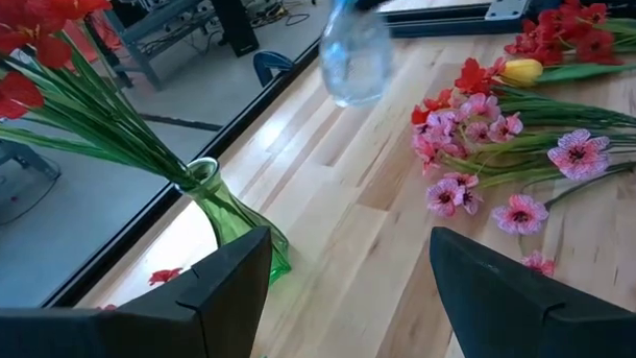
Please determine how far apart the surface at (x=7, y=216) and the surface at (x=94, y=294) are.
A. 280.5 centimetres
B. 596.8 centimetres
A
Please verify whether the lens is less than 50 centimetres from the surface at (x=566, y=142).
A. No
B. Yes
B
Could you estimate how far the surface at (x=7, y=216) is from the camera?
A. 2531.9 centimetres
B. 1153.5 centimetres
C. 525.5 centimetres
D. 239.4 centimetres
D
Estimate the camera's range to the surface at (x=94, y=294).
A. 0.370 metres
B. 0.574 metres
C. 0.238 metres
A
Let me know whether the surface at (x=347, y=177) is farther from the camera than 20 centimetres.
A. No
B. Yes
B
